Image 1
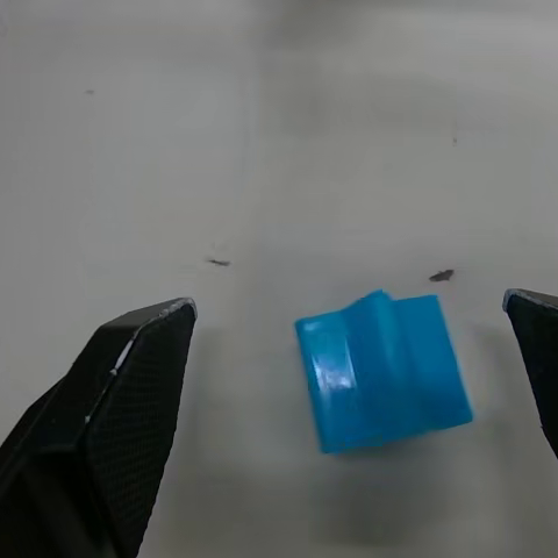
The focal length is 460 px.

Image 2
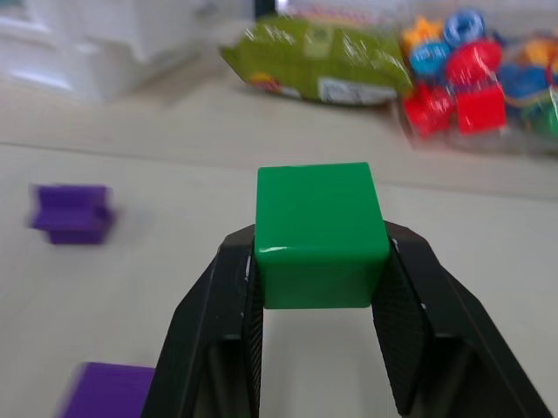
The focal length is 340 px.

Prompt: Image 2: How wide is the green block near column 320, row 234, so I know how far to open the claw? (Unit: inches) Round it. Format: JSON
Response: {"result_in": 1}

